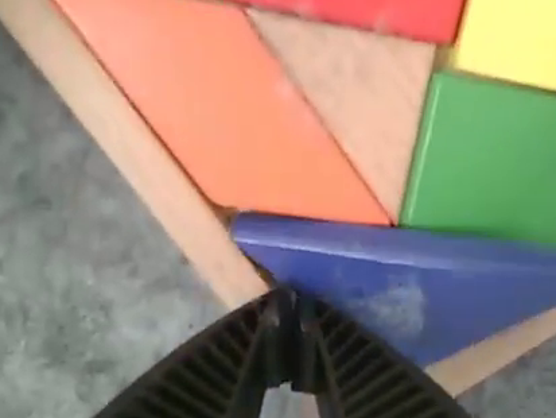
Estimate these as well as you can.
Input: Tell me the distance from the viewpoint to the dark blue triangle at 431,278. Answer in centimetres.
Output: 11.0 cm.
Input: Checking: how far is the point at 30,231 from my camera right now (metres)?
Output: It's 0.126 m away.
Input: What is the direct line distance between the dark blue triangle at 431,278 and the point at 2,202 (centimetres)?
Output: They're about 8.4 cm apart.
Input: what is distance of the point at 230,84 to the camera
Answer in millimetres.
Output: Looks like 108 mm.
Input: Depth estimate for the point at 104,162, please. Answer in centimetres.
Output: 12.2 cm, roughly.
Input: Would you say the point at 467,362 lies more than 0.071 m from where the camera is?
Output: yep
